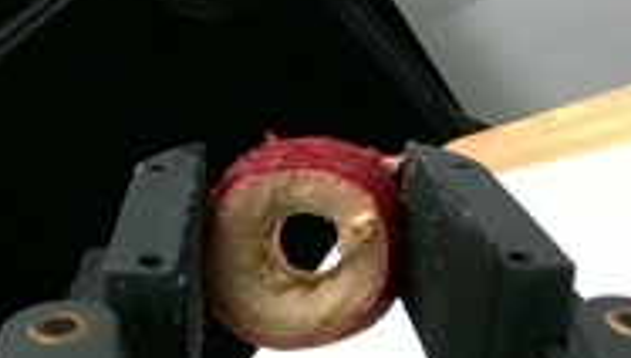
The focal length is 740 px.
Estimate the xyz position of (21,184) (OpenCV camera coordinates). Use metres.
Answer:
(-0.514, 0.009, 1.239)

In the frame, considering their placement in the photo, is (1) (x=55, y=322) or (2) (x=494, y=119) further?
(2) (x=494, y=119)

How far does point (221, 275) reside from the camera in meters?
0.097

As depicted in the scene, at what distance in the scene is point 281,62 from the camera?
159.2 centimetres

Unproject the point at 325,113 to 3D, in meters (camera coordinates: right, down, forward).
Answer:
(0.018, -0.146, 1.631)

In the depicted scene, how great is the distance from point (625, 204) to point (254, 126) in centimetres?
119.2

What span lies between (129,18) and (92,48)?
10.6 centimetres

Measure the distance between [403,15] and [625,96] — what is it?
1.384m

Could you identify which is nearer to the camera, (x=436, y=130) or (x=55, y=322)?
(x=55, y=322)

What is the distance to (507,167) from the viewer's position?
529mm

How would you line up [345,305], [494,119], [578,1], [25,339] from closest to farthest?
1. [25,339]
2. [345,305]
3. [578,1]
4. [494,119]

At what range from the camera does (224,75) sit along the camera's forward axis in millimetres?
1511

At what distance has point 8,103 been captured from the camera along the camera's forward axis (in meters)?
1.242

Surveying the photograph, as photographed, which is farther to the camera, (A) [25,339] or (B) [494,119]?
(B) [494,119]

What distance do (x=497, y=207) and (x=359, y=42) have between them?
1479 mm

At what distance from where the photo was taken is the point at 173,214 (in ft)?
0.278

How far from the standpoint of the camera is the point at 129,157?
4.478 feet

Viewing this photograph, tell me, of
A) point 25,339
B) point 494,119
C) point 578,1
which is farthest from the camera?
point 494,119

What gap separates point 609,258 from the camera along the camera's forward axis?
35.5 cm

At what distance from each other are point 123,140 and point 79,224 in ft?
0.596

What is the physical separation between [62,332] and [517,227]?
48mm

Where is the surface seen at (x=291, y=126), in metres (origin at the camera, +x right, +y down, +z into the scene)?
(-0.054, -0.113, 1.582)

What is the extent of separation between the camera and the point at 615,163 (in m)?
0.413
